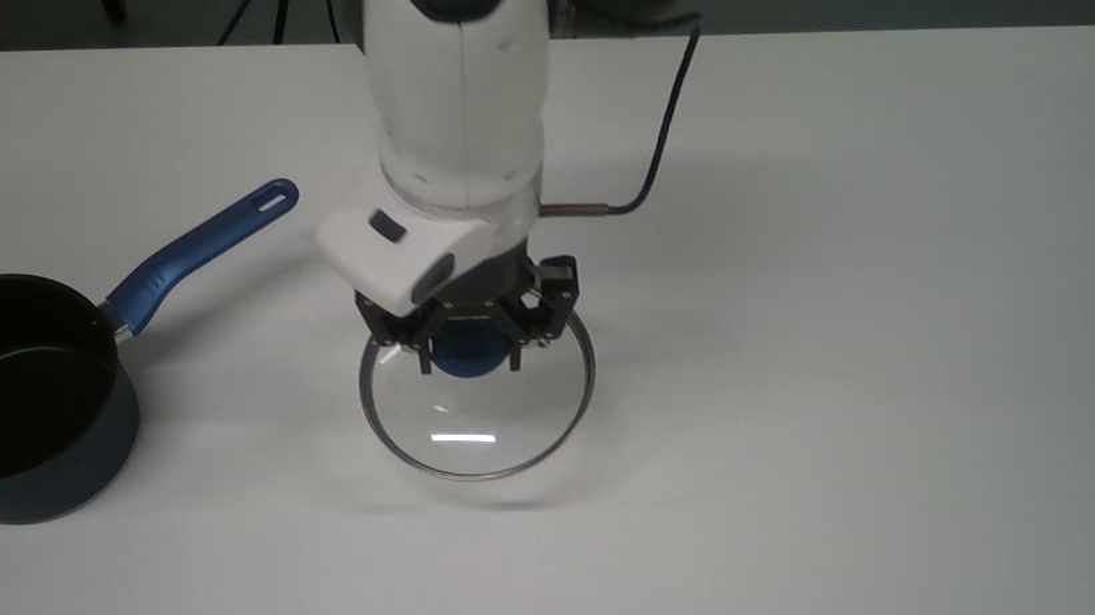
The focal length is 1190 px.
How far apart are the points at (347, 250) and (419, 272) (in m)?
0.041
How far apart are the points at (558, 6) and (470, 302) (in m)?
0.173
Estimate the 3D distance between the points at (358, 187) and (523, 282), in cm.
13.6
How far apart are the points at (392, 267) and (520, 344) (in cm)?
19.0
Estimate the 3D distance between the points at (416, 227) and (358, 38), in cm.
9.6
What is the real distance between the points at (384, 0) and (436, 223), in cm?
12.9
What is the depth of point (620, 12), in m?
0.599
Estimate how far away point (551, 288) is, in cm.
74.4
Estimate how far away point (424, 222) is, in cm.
61.2
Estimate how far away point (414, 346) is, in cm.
78.1
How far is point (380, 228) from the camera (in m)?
0.616
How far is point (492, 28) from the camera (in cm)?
50.5
